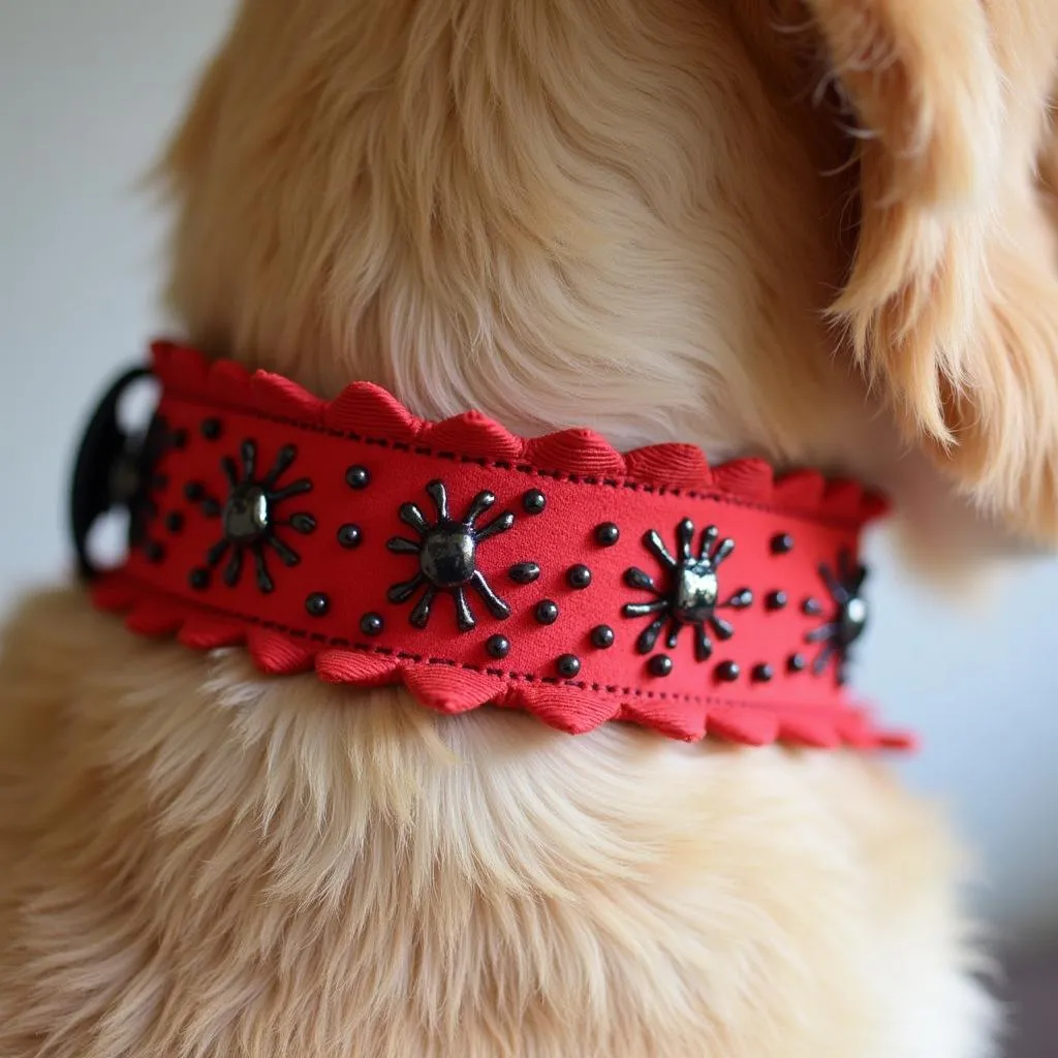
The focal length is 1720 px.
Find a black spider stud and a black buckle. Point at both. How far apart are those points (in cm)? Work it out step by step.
Black spider stud: at (253, 517), depth ≈ 24.4 cm
Black buckle: at (113, 469), depth ≈ 30.4 cm
Offset across the image ≈ 3.6 cm
Depth offset = 30.4 − 24.4 = 6.0 cm
Distance = √(offset across the image² + depth offset²) = √(3.6² + 6.0²) = 7.0 cm
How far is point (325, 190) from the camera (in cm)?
24.8
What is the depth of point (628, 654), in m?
0.240
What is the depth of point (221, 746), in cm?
24.4
